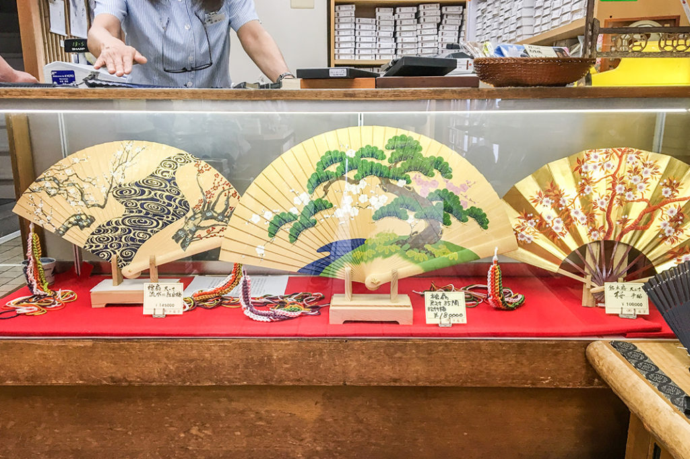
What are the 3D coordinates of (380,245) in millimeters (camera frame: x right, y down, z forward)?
(105, 46, 1481)

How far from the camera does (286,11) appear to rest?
4.11 meters

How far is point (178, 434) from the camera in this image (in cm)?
148

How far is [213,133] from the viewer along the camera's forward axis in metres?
1.64

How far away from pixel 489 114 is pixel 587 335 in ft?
2.35

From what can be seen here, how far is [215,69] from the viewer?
93.9 inches

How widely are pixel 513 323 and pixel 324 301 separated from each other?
57 centimetres

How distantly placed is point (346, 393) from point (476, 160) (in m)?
0.85

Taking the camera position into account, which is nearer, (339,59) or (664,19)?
(664,19)

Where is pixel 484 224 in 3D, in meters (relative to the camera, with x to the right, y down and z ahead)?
(0.41, -0.01, 1.47)

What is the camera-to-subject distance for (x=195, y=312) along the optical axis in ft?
4.92

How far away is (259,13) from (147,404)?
3.39 m

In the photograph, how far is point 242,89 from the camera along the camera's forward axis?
136cm

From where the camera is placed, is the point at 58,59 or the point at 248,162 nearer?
the point at 248,162

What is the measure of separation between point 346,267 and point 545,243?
0.63 meters

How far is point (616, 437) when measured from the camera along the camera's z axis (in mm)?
1491

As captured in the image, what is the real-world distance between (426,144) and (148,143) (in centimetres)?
85

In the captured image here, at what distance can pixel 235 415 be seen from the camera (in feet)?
4.81

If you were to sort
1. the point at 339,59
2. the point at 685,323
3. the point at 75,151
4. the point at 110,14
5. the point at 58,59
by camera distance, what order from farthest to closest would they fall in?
the point at 339,59 → the point at 58,59 → the point at 110,14 → the point at 75,151 → the point at 685,323

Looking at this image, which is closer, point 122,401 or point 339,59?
point 122,401

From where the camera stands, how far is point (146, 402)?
146 centimetres

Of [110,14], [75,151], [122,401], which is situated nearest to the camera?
[122,401]

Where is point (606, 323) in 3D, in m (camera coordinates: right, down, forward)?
(0.74, 0.27, 1.42)
